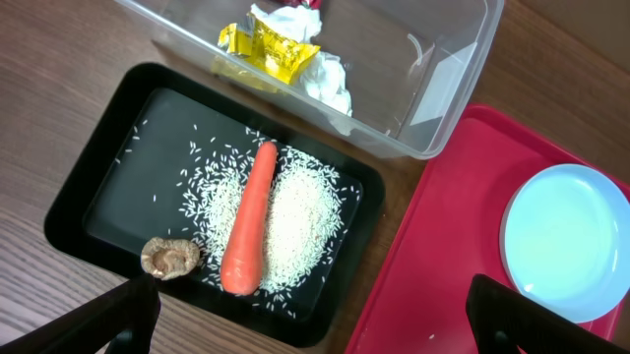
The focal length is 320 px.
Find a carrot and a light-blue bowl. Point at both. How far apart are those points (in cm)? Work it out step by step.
Carrot: at (241, 265), depth ≈ 29.2 cm
Light-blue bowl: at (565, 229), depth ≈ 39.5 cm
Offset in the image plane ≈ 38.1 cm
Depth offset = 39.5 - 29.2 = 10.3 cm
Total distance = √(offset in the image plane² + depth offset²) = √(38.1² + 10.3²) = 39.5 cm
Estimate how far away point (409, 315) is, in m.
0.356
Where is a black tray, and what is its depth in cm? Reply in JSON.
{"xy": [105, 216], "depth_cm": 31.3}
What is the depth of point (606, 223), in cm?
40.4
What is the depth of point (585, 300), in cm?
38.7
